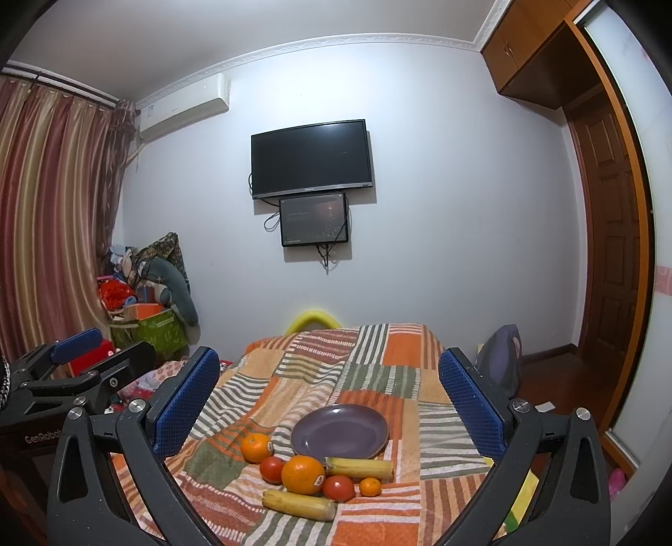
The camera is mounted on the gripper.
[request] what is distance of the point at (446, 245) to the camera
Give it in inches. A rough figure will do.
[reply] Approximately 57 in.
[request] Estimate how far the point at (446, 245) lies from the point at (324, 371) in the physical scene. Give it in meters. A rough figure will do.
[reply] Approximately 1.13 m.
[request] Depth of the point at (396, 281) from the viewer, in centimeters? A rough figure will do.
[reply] Approximately 152 cm.
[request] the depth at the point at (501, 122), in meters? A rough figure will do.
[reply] Approximately 1.27 m.
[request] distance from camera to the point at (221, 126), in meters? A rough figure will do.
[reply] Approximately 1.51 m.
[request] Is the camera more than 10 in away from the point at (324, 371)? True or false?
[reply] True.
